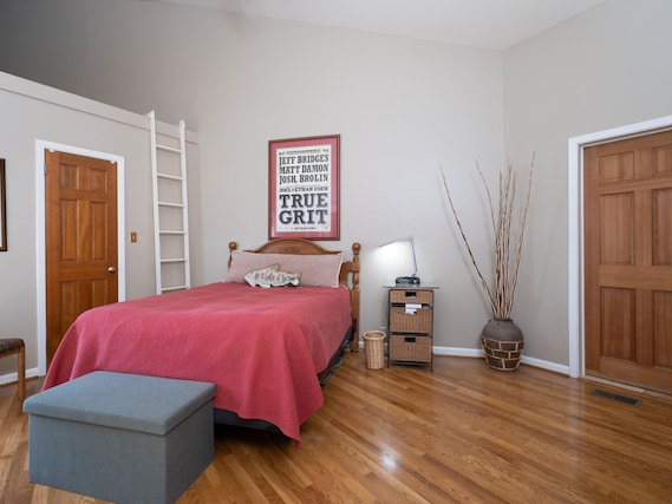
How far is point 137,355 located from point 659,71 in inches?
152

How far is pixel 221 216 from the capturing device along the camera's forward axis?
4170mm

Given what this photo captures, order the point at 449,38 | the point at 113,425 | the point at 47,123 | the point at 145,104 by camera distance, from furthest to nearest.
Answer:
the point at 145,104 > the point at 449,38 > the point at 47,123 > the point at 113,425

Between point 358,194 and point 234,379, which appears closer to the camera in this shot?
point 234,379

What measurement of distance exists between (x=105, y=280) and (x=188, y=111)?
2.25 meters

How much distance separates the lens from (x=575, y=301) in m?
3.01

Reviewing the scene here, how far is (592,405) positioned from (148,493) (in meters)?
2.72

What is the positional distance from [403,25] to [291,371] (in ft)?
11.0

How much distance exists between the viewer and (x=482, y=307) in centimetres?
351

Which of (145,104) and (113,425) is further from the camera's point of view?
(145,104)

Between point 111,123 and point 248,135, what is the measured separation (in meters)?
1.38

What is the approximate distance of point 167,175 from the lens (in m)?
3.89

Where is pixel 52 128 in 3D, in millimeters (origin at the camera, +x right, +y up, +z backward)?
(-2459, 1074, -2934)

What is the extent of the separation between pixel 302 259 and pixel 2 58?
17.6 ft

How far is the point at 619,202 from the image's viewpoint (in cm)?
284

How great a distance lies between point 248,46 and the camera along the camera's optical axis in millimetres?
4037

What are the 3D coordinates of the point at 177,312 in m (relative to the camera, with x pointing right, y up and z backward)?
(-0.93, -0.35, -2.01)

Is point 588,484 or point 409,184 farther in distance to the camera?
point 409,184

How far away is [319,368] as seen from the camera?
2117mm

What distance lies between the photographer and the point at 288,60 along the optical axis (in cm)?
392

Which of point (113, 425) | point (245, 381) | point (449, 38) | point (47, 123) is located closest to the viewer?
point (113, 425)

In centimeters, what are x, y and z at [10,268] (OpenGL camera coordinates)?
(-262, -13, -271)

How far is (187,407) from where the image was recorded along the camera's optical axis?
152 centimetres
